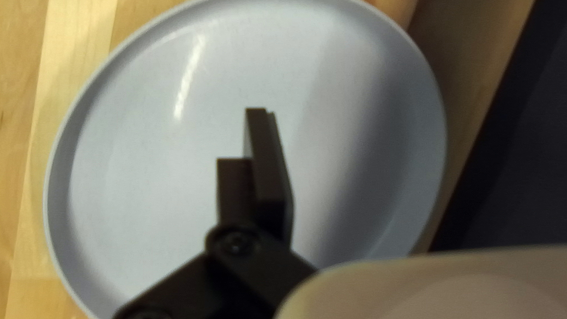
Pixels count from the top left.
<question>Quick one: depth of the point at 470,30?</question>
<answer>Approximately 14.9 in.</answer>
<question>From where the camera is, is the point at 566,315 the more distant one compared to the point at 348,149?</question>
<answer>No.</answer>
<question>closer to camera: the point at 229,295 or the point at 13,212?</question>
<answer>The point at 229,295.</answer>
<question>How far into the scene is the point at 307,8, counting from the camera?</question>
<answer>Approximately 12.9 in.</answer>
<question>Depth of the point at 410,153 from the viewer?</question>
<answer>Approximately 15.4 in.</answer>
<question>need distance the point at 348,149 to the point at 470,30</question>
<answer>Approximately 4.1 in.</answer>
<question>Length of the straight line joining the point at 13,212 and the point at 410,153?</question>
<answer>Approximately 9.8 in.</answer>
